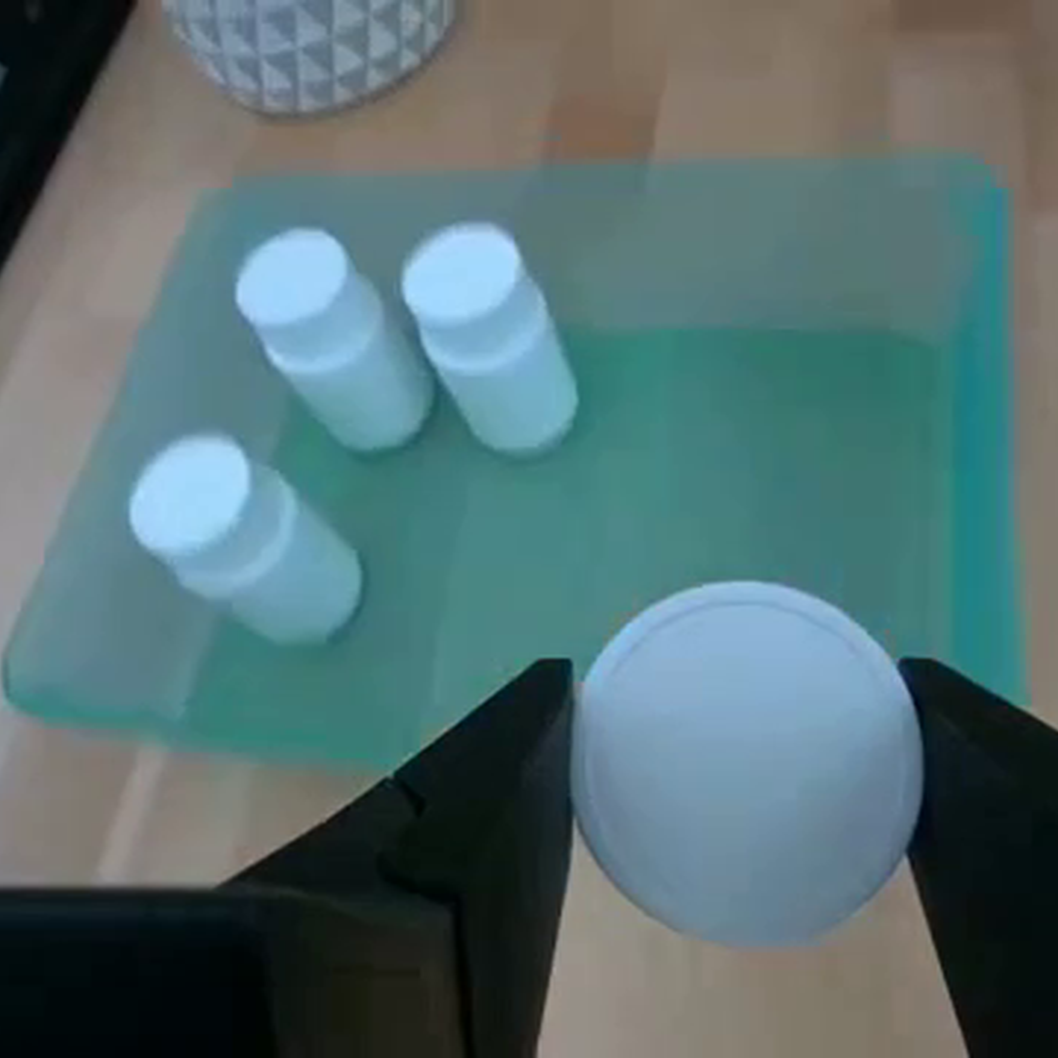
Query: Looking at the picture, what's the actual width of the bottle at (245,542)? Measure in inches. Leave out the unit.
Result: 1.5
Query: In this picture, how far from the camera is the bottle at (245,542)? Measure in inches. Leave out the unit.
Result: 10.1
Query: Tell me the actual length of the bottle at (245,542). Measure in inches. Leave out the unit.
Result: 3.0
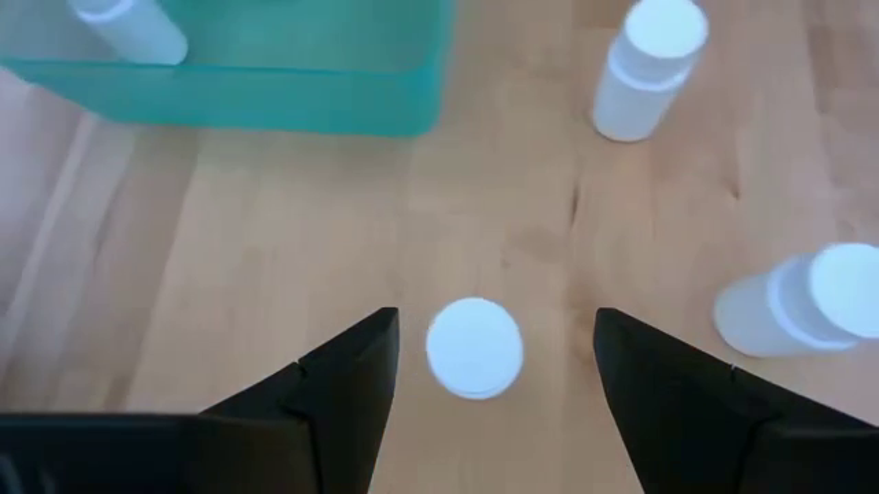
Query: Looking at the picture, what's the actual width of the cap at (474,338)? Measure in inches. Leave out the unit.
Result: 1.4
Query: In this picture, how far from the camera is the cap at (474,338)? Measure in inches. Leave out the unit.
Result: 6.6
